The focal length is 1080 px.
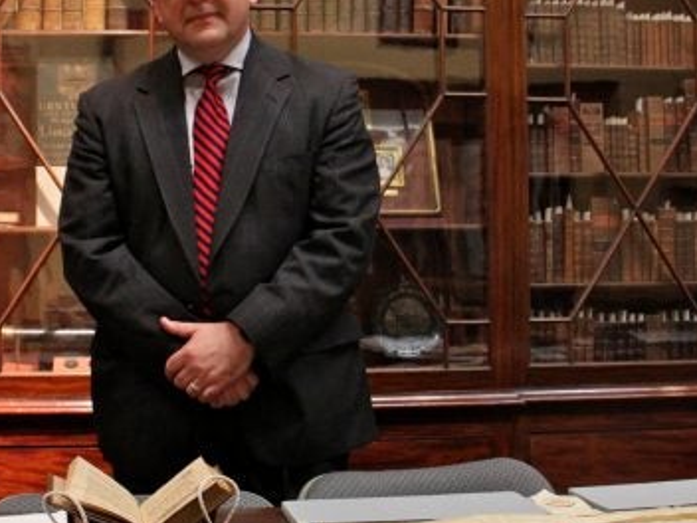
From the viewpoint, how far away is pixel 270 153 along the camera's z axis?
6.63ft

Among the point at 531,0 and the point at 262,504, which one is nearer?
the point at 262,504

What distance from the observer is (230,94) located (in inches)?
82.5

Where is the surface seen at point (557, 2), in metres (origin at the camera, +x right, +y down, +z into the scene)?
(0.59, -0.74, 3.19)

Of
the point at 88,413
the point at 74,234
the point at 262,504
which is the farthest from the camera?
the point at 88,413

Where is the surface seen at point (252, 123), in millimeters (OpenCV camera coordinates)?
(-182, -259, 2025)

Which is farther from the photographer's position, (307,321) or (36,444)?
(36,444)

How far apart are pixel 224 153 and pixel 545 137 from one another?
4.58 ft

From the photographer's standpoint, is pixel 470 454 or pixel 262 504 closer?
pixel 262 504

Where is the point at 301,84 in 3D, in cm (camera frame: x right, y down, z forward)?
(-9, -34, 210)

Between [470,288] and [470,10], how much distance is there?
2.57 ft

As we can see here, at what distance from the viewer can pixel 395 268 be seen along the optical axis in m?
3.06

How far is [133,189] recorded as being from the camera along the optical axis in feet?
6.62

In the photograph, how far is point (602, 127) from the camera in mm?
3226

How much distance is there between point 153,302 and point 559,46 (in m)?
1.75

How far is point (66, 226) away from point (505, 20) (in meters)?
1.59

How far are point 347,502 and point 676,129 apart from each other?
2168mm

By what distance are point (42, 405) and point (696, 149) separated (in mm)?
2003

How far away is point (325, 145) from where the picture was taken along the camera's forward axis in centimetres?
207

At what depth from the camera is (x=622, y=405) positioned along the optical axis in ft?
10.2

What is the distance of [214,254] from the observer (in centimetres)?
196

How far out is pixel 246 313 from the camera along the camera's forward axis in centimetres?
184

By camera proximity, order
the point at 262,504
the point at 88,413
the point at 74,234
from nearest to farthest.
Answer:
the point at 262,504 < the point at 74,234 < the point at 88,413
